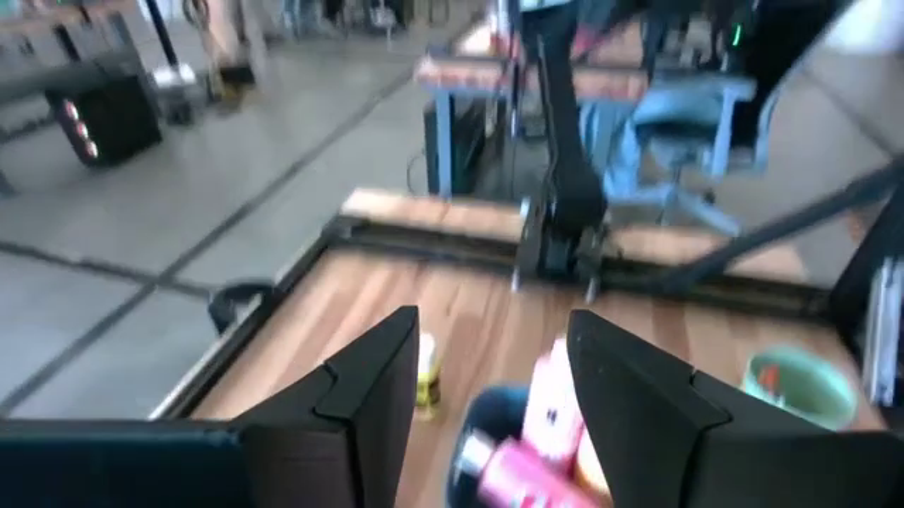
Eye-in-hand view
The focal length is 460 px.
In a left-right flipped copy of this image, is the gripper to the left or right of the small pink bottle located at (519, 484)?
Answer:
right
A horizontal line sweeps up the photo from the bottom edge. Which of the small yellow bottle located at (428, 366) or the small pink bottle located at (519, 484) does it touch first?
Answer:
the small pink bottle
